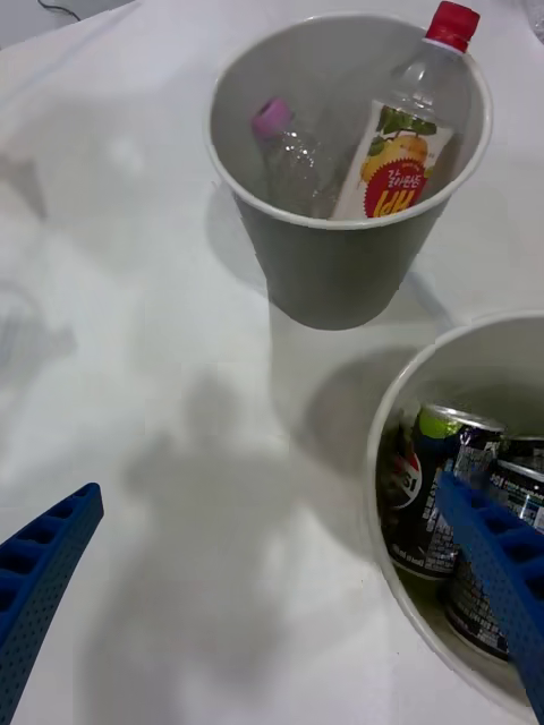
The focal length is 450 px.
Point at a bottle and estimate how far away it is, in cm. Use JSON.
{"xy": [402, 139], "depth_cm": 32.7}
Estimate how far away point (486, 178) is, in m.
0.550
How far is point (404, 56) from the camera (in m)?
0.357
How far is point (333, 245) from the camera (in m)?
0.311
